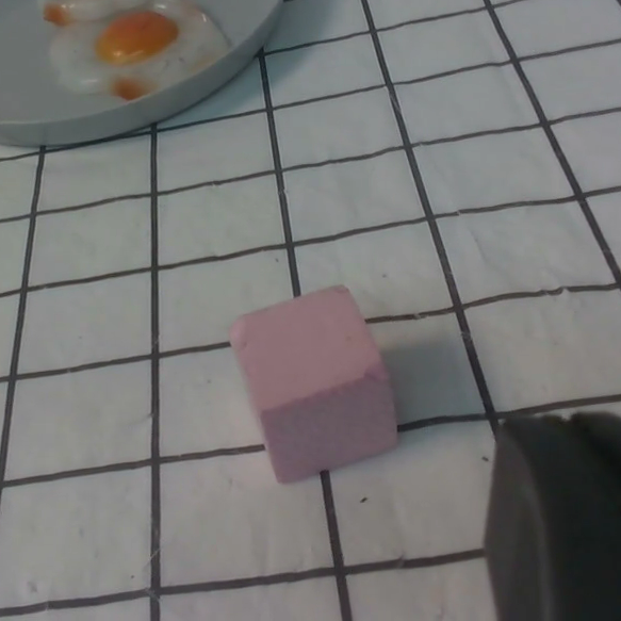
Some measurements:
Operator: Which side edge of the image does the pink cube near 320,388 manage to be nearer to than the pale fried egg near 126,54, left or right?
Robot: Right.
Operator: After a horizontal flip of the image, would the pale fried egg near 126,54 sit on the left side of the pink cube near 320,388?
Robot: No.
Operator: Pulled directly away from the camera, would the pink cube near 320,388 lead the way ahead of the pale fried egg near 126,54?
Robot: No.
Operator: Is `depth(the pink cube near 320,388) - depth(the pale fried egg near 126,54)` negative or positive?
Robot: Negative.
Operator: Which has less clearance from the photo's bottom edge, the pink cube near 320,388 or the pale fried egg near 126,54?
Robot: The pink cube.
